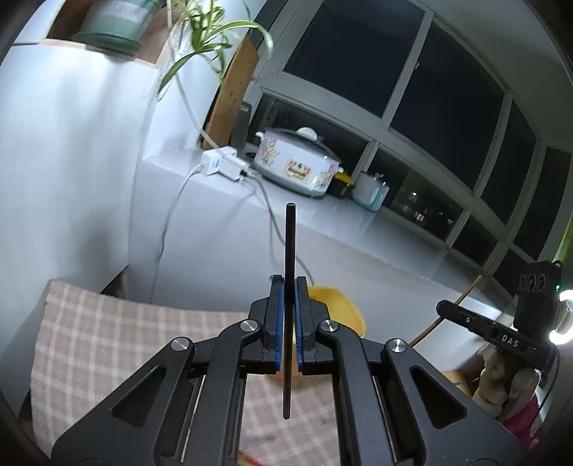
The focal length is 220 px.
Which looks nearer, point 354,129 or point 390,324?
point 390,324

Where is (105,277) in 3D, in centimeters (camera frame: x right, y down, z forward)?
(-46.0, 12.8, 40.5)

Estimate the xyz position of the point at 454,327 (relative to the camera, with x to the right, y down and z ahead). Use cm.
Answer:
(64.3, 38.7, 59.7)

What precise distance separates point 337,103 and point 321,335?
3.856 feet

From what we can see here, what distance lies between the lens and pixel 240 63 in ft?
2.051

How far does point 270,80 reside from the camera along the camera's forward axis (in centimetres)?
95.8

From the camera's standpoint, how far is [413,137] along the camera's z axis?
1.057 metres

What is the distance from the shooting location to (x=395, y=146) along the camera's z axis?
107.2 centimetres

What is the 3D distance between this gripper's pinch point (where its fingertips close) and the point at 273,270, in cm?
37.9

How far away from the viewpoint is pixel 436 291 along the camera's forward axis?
51.5 centimetres

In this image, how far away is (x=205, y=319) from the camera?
1.180 feet

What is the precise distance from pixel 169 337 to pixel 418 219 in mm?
1461

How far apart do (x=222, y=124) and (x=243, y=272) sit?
1.919 feet

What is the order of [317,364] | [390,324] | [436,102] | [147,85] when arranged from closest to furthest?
[317,364] < [147,85] < [390,324] < [436,102]

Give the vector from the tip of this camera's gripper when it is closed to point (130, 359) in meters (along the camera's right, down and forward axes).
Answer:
(-0.230, 0.161, 0.087)

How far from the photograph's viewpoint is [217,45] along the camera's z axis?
0.177 metres

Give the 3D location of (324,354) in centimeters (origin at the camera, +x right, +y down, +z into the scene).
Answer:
(1.3, 4.5, 6.7)

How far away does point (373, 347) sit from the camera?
70mm

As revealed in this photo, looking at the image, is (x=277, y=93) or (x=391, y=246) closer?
(x=391, y=246)

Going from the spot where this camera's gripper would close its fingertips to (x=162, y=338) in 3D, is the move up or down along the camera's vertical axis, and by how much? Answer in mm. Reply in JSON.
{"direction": "down", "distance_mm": 146}

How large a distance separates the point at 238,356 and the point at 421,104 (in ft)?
4.688

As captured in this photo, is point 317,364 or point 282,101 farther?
point 282,101

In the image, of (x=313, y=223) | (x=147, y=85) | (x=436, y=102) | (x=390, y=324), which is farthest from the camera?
(x=436, y=102)

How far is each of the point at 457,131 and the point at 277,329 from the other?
5.214 feet

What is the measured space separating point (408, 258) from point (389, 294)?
148 mm

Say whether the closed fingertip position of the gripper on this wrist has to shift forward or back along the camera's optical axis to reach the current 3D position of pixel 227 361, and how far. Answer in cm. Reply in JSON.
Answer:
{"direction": "back", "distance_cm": 7.1}

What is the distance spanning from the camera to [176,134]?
0.510 meters
